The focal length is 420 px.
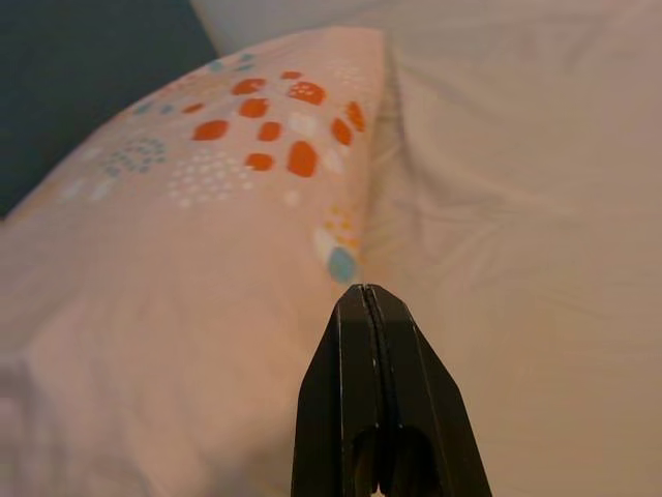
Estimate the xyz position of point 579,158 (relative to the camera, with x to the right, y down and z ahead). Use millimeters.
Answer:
(216, -76, 369)

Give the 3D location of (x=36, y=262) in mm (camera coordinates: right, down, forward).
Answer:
(-187, 10, 267)

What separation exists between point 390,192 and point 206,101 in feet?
0.630

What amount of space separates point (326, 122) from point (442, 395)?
32.4 centimetres

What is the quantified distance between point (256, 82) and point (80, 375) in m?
0.295

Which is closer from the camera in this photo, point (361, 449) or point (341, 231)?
point (361, 449)

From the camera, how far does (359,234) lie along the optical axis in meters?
0.324

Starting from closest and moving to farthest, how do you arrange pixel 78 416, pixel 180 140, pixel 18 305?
pixel 78 416 → pixel 18 305 → pixel 180 140

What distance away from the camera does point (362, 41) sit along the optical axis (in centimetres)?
52.7

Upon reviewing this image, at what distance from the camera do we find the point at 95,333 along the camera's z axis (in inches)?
8.58

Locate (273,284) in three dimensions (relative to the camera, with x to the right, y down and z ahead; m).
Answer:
(-0.033, 0.021, 0.236)

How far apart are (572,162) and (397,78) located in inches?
11.07

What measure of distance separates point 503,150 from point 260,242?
27.5 centimetres

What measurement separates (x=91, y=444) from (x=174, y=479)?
0.043m

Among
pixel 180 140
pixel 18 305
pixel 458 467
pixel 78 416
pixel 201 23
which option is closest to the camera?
pixel 458 467

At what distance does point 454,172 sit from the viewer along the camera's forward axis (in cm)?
41.0

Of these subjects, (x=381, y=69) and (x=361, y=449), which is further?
(x=381, y=69)

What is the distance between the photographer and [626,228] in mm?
318

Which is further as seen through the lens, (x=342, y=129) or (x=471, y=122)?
(x=471, y=122)

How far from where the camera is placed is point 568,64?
480 millimetres

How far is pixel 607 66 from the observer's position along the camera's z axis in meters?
0.454

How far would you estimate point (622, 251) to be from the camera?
30.9 centimetres

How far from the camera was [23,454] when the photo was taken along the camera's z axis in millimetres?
199
